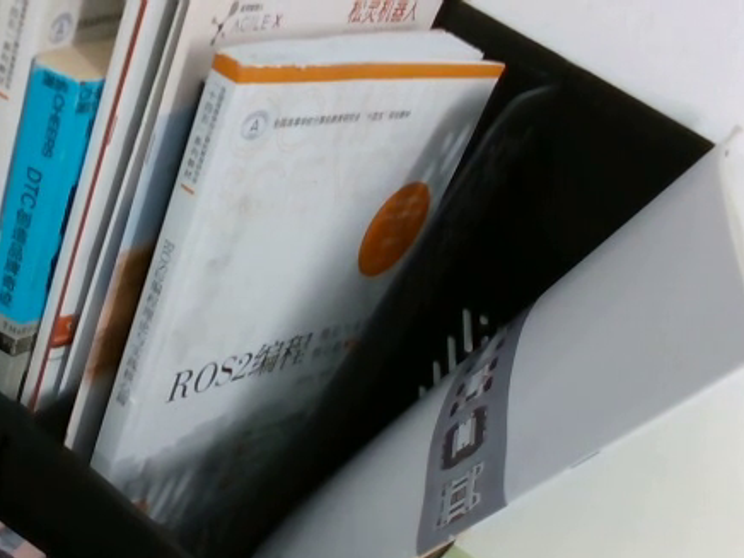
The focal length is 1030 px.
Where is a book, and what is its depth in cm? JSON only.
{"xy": [67, 75], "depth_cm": 37.8}
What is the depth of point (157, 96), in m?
0.38
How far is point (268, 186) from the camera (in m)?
0.41
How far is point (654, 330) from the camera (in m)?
0.36
